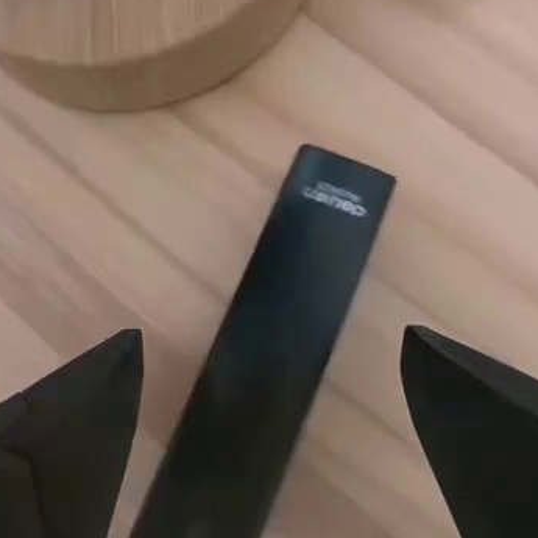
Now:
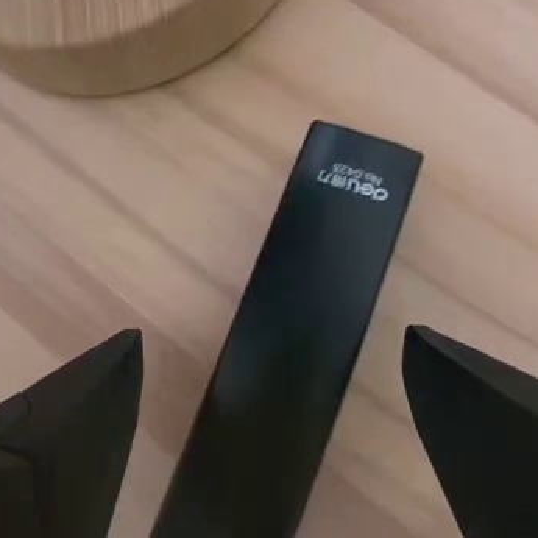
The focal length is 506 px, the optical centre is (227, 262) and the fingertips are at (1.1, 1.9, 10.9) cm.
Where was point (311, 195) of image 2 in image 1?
[297, 209]
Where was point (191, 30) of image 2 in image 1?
[202, 58]
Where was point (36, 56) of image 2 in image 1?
[65, 73]
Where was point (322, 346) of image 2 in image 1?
[301, 346]
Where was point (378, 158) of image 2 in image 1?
[357, 179]
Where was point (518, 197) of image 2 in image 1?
[478, 220]
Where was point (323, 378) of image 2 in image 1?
[300, 375]
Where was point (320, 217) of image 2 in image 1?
[304, 229]
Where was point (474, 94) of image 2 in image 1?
[445, 130]
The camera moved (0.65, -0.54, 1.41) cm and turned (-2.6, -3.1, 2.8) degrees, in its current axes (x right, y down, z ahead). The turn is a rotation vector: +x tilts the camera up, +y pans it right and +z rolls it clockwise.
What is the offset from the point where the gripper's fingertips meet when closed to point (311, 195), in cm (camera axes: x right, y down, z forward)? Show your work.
Same point in image 1: (297, 209)
Lens distortion: small
With the camera's turn undone = (297, 209) rotated by (2.6, 3.1, -2.8) degrees = (322, 181)
Shift in y = 181 - 195 = -14 px
Pixels from centre = 181 - 262 = -81 px
Depth = (focal length * move down - pixels from centre * move ahead) / shift = (506 * (-0.54) - (-81) * 1.41) / (-14) = (-273.24 - (-114.21)) / (-14) = -159.03 / (-14) = 11.4 cm
Right of the camera = (x - centre x) * depth / focal length = (311 - 227) * 11.4 / 506 = 1.9 cm
Down from the camera = (y - centre y) * depth / focal length = (195 - 262) * 11.4 / 506 = -1.5 cm
From the fingertips = (right, down, depth) - fingertips = (1.9, -1.5, 11.4) - (1.1, 1.9, 10.9) = (0.8, -3.4, 0.5) cm
Would the fingertips close on that exact spot? no
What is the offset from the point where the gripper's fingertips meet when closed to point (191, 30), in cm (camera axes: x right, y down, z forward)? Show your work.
Same point in image 1: (202, 58)
Lens distortion: small
With the camera's turn undone = (202, 58) rotated by (2.6, 3.1, -2.8) degrees = (218, 32)
Shift in x = 218 - 191 = 27 px
Pixels from centre = 218 - 227 = -9 px
Depth = (focal length * move right - pixels from centre * move ahead) / shift = (506 * 0.65 - (-9) * 1.41) / 27 = (328.9 - (-12.69)) / 27 = 341.59 / 27 = 12.7 cm
Right of the camera = (x - centre x) * depth / focal length = (191 - 227) * 12.7 / 506 = -0.9 cm
Down from the camera = (y - centre y) * depth / focal length = (30 - 262) * 12.7 / 506 = -5.8 cm
From the fingertips = (right, down, depth) - fingertips = (-0.9, -5.8, 12.7) - (1.1, 1.9, 10.9) = (-2.0, -7.7, 1.8) cm
Would the fingertips close on that exact spot? no
